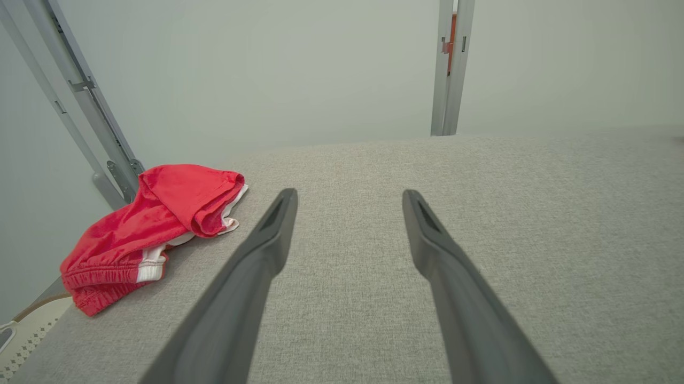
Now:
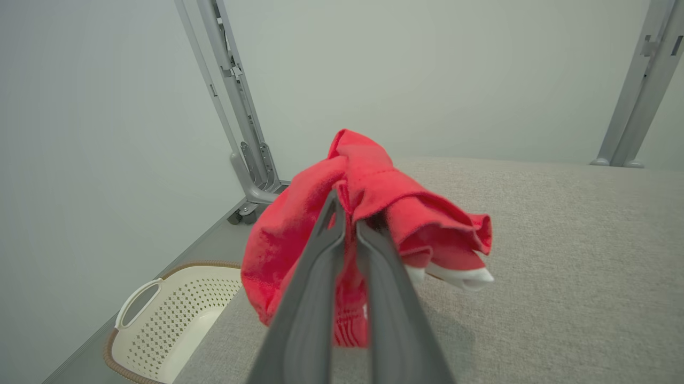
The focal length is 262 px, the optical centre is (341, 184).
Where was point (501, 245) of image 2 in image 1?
[308, 202]
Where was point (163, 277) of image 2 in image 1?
[17, 319]
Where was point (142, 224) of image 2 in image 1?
out of view
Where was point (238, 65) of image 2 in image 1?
[89, 78]
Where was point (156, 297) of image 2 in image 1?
[9, 343]
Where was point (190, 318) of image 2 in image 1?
hidden
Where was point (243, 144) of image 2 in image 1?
[110, 163]
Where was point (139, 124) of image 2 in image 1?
out of view
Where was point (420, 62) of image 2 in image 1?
[277, 68]
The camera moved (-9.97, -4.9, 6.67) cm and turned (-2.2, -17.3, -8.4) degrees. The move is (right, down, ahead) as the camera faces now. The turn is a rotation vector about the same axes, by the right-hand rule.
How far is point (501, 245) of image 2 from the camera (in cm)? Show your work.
Match in image 1: (308, 202)
Lens distortion: small
Corrected for the turn = (308, 202) rotated by (2.2, 17.3, 8.4) degrees = (386, 193)
Shift in x = 386 − 501 = -115 px
Pixels from centre = 386 − 341 = 45 px
Depth = (focal length × move right − pixels from centre × move ahead) / shift = (262 × (-9.97) − 45 × 6.67) / (-115) = (-2612.14 − 300.15) / (-115) = -2912.29 / (-115) = 25.3 cm
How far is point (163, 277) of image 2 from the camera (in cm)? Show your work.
Match in image 1: (17, 319)
Lens distortion: too large to triangulate
Depth by eye ≈ 59.2 cm
